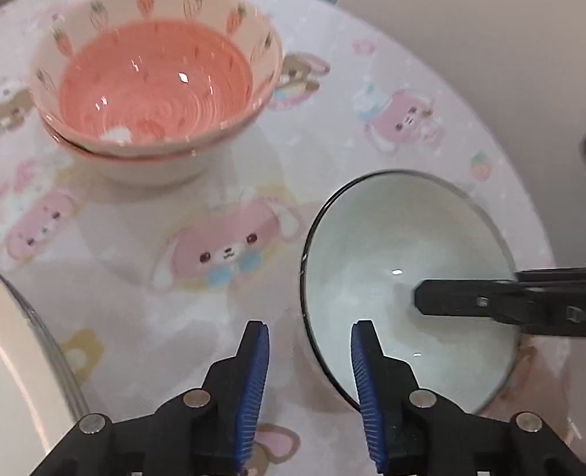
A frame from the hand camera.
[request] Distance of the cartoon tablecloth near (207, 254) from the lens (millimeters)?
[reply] 185
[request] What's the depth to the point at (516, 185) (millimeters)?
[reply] 277
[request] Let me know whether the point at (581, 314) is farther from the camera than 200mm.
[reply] no
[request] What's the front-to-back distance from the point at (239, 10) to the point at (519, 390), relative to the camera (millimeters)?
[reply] 37
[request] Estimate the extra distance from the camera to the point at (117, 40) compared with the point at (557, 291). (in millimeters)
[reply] 61
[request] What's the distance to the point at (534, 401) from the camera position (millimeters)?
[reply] 203
